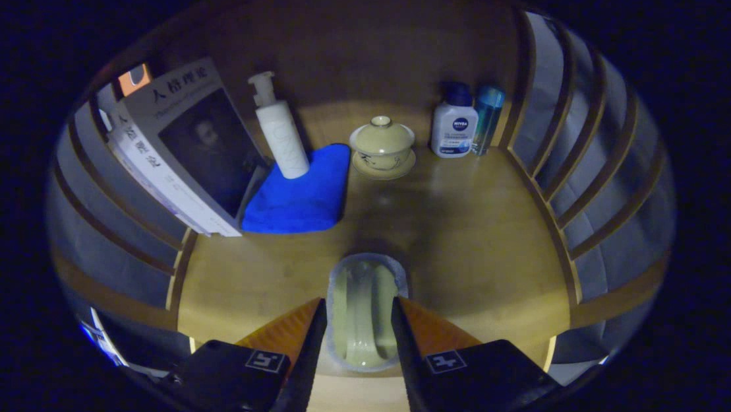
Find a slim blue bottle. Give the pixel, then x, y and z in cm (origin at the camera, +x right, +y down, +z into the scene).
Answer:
(488, 119), at (17.5, -14.6, 24.3)

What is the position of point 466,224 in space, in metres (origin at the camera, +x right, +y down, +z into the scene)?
(0.118, 0.024, 0.227)

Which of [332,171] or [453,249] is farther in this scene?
[332,171]

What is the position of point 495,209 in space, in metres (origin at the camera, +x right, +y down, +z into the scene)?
(0.165, 0.003, 0.234)

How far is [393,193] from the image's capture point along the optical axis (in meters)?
0.271

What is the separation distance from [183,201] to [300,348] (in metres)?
0.236

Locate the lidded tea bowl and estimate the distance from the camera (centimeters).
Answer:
(381, 145), 23.8 centimeters

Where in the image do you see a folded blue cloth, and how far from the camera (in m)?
(298, 197), 0.266 m

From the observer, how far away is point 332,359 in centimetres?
14.7

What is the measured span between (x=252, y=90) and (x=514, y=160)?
408 mm

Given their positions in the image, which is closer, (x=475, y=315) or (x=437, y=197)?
(x=475, y=315)

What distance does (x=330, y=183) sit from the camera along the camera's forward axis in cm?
27.5

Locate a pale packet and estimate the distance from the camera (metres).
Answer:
(364, 310), 0.132 metres

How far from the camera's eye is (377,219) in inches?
9.74

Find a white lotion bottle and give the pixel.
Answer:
(454,124)

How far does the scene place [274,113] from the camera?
0.221 metres

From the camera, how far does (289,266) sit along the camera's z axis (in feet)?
0.719

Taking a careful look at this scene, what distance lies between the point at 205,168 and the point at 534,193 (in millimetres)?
431

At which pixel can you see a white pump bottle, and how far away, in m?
[279,127], 0.240 m

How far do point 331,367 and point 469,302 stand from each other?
154 mm

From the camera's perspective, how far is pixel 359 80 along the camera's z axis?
0.225 m

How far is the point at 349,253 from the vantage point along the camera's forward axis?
0.223 metres

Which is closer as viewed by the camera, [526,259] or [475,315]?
[475,315]
